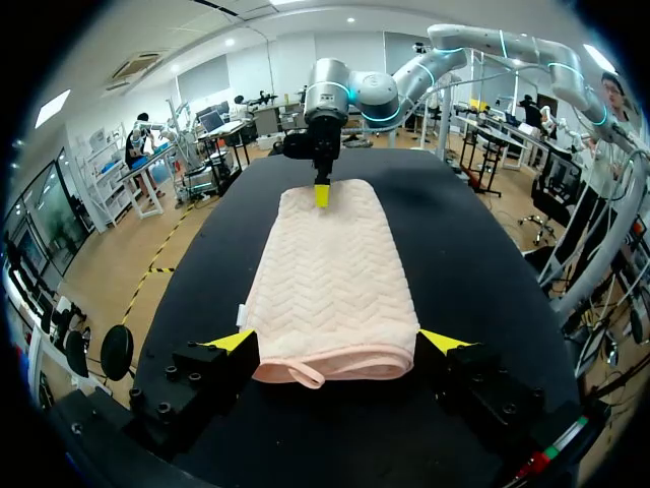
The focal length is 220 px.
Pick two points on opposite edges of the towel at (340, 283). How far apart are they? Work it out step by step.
Actual size ≈ 20.5 cm
Edges: (248, 298), (403, 274)
Apparent size = sqrt((403 - 248)^2 + (298 - 274)^2) = 157 px
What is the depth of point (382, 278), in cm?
26.7
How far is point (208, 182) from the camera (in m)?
1.93
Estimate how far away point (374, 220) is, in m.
0.34
